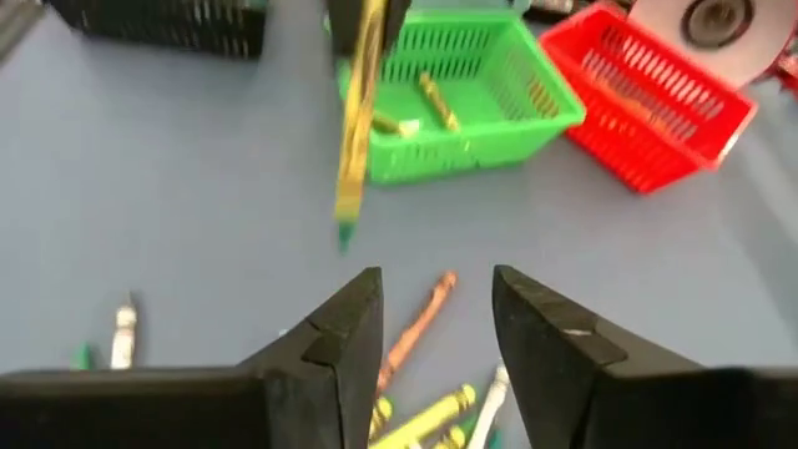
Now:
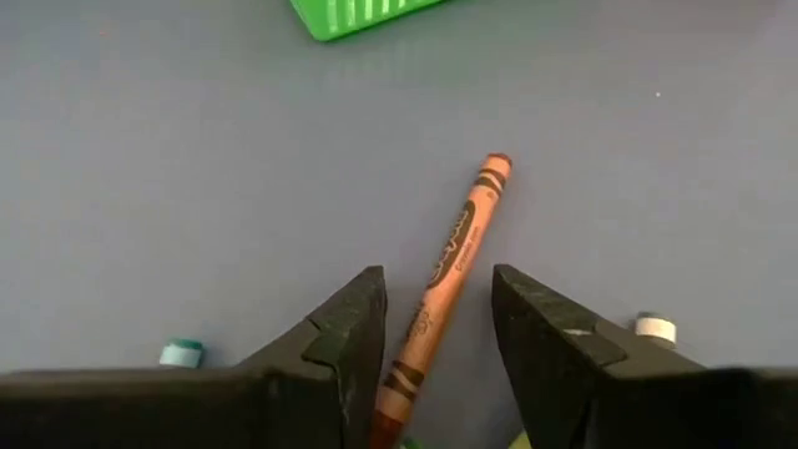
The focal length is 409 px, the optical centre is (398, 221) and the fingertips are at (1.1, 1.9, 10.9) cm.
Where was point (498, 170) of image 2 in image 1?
[450, 280]
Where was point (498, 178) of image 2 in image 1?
[449, 285]
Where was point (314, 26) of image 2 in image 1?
[376, 174]
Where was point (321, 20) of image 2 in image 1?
[381, 171]
